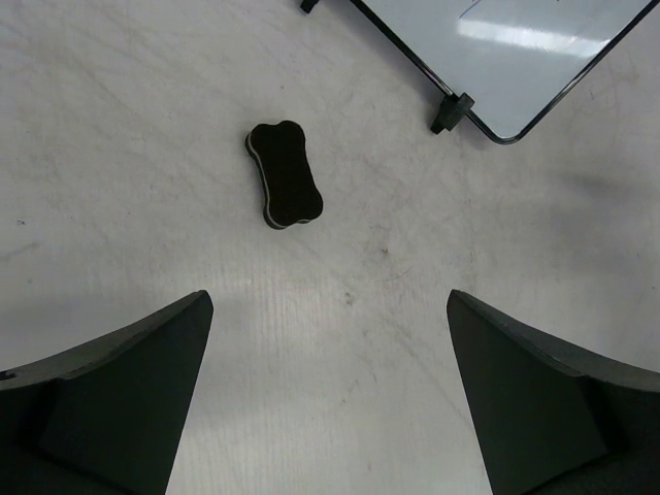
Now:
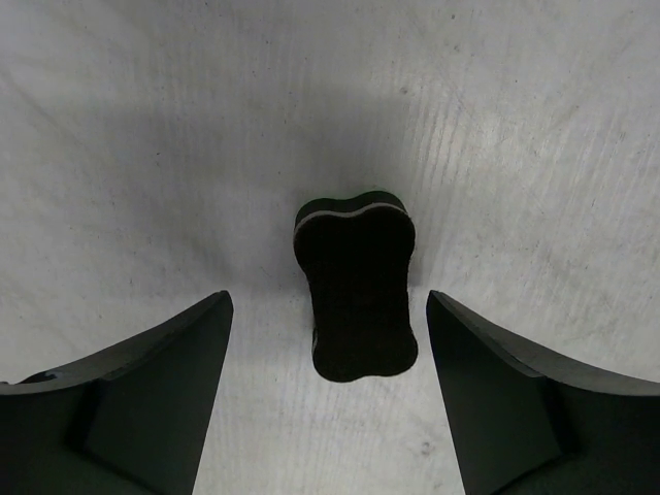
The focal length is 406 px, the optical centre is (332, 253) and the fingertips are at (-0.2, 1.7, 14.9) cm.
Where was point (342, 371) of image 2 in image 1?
[285, 216]
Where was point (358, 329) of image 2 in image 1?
[289, 188]
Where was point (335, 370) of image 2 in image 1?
[282, 215]
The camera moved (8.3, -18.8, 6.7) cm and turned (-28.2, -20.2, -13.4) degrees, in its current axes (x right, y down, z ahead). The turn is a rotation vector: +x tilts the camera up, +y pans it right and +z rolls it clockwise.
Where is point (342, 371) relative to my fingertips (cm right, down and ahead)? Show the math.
In image 1: (285, 216)
Lens distortion: small
With the camera's turn undone = (285, 216) rotated by (28.2, 20.2, 13.4) degrees = (478, -14)
Shift in y = -14 - 371 = -385 px
Pixels from centre = -14 - 253 = -267 px
Depth = (focal length * move down - pixels from centre * move ahead) / shift = (406 * (-18.8) - (-267) * 6.7) / (-385) = (-7632.8 - (-1788.9)) / (-385) = -5843.9 / (-385) = 15.2 cm
Right of the camera = (x - centre x) * depth / focal length = (342 - 332) * 15.2 / 406 = 0.4 cm
Down from the camera = (y - centre y) * depth / focal length = (371 - 253) * 15.2 / 406 = 4.4 cm
Offset = (right, down, depth) - fingertips = (0.4, 4.4, 15.2) - (-0.2, 1.7, 14.9) = (0.6, 2.7, 0.3) cm
Between the fingers? no
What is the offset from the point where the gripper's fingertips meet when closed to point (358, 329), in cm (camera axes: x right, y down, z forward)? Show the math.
In image 1: (289, 188)
Lens distortion: small
With the camera's turn undone = (289, 188) rotated by (28.2, 20.2, 13.4) degrees = (494, -56)
Shift in y = -56 - 329 = -385 px
Pixels from centre = -56 - 253 = -309 px
Depth = (focal length * move down - pixels from centre * move ahead) / shift = (406 * (-18.8) - (-309) * 6.7) / (-385) = (-7632.8 - (-2070.3)) / (-385) = -5562.5 / (-385) = 14.4 cm
Right of the camera = (x - centre x) * depth / focal length = (358 - 332) * 14.4 / 406 = 0.9 cm
Down from the camera = (y - centre y) * depth / focal length = (329 - 253) * 14.4 / 406 = 2.7 cm
Offset = (right, down, depth) - fingertips = (0.9, 2.7, 14.4) - (-0.2, 1.7, 14.9) = (1.1, 1.0, -0.5) cm
Between the fingers? yes
